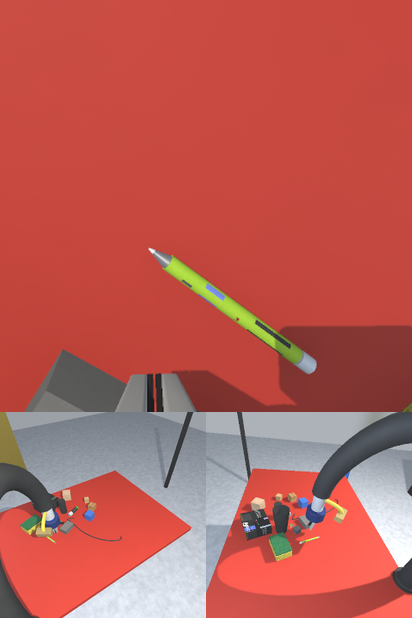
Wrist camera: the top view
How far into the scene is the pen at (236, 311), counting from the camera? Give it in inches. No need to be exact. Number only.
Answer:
6
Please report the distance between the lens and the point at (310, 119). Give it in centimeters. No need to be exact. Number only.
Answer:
15
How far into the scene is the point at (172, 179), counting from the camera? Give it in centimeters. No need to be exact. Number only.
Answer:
15
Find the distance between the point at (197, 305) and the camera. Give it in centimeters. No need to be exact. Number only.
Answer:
16
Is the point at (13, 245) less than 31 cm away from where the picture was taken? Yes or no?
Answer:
Yes.
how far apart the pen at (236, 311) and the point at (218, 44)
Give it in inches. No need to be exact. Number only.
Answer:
4
